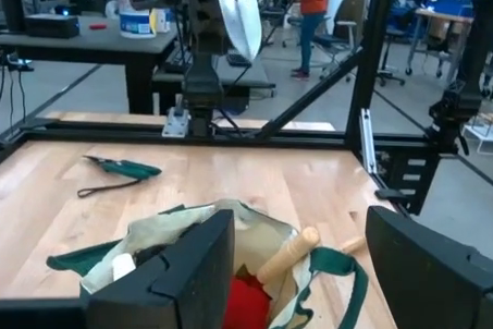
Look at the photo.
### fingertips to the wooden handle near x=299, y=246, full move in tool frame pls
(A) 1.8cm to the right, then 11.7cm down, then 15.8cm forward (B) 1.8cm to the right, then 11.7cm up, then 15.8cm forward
A

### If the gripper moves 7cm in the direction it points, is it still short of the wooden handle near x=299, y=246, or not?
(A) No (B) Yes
B

